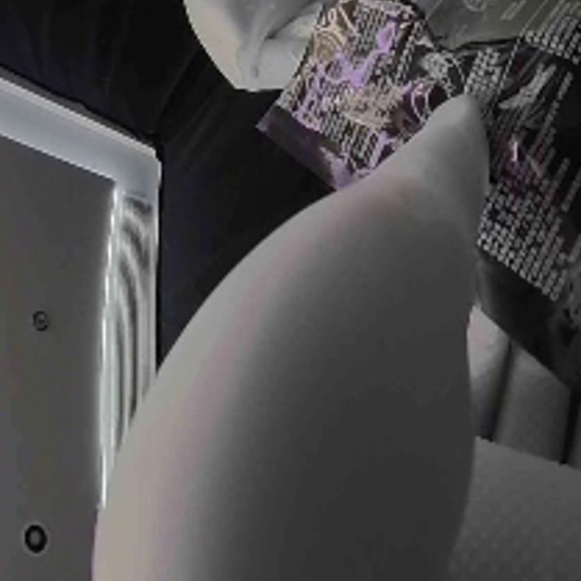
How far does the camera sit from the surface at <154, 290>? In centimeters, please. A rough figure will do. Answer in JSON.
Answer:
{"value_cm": 146}
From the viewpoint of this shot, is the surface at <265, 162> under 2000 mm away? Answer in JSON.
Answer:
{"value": true}
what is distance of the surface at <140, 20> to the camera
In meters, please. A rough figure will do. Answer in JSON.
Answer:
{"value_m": 1.19}
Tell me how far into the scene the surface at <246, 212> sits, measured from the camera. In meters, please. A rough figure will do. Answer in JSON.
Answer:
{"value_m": 1.05}
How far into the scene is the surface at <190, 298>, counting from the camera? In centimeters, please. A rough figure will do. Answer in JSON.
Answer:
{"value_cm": 124}
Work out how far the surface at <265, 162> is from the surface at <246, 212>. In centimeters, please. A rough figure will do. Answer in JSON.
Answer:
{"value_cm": 13}
